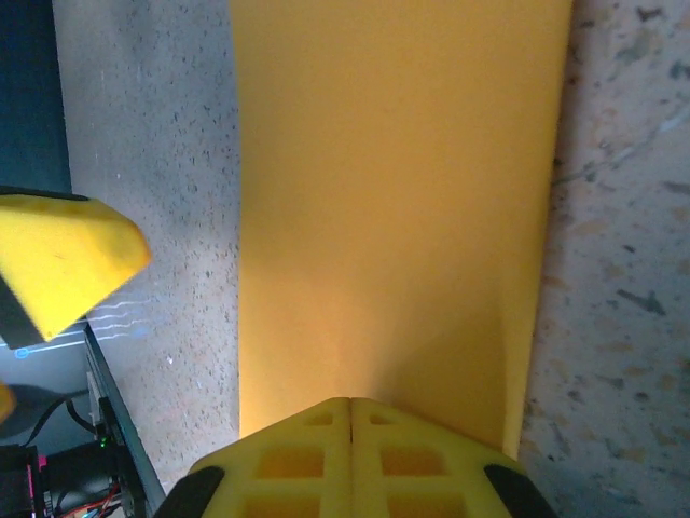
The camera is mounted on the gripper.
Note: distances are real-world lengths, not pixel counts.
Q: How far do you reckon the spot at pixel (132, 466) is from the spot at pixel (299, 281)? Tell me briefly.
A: That's roughly 416mm.
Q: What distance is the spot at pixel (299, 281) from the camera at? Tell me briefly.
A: Approximately 117mm.
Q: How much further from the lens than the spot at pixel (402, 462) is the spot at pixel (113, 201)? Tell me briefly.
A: 272mm behind.
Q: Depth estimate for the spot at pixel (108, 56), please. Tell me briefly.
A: About 300mm from the camera.
